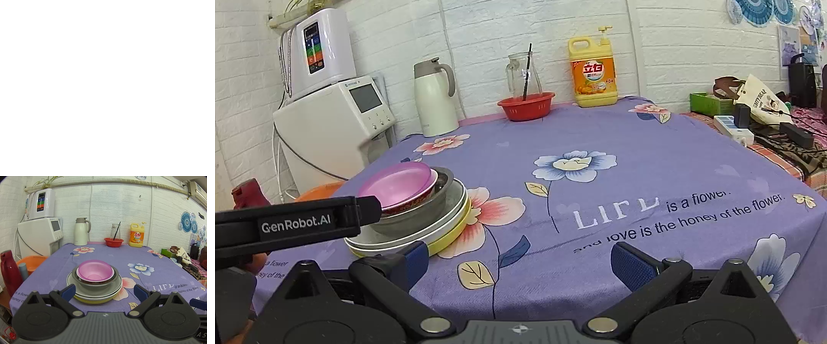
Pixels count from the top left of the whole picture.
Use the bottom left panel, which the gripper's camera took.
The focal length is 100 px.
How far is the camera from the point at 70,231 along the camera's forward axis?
91.1cm

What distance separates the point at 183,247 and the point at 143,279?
4.189ft

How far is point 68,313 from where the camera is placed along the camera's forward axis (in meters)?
0.059

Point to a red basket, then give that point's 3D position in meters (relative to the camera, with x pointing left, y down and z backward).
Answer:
(113, 241), at (-0.061, -0.169, -0.808)

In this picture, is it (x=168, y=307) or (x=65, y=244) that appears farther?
(x=65, y=244)

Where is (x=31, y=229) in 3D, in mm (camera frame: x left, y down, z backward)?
(665, -289, -625)

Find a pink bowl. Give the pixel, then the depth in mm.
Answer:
[95,271], 319 mm

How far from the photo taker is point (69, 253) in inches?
24.39

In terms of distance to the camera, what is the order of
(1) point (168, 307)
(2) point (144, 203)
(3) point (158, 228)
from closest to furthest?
(1) point (168, 307) < (2) point (144, 203) < (3) point (158, 228)

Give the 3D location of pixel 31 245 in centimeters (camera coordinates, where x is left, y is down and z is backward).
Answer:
(69.2, -15.3, -68.2)

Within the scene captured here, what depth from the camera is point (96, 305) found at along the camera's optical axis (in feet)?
0.797

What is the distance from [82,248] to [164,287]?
0.644 m

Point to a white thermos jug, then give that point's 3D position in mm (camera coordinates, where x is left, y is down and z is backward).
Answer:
(80, 233), at (229, -255, -804)

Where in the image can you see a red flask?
(8,271)

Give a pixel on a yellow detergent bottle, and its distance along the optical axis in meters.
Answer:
(136, 235), 0.881 meters

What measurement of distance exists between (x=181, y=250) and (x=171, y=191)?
2.577 ft

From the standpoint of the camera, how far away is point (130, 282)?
35.5 cm

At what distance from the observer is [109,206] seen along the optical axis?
0.853m

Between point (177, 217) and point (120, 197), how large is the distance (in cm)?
80.9

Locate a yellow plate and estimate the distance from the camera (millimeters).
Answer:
(93, 302), 233 millimeters

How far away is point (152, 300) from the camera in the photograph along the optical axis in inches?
2.92

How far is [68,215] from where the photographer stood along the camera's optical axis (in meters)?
0.846

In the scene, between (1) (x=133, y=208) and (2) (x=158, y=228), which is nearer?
(1) (x=133, y=208)
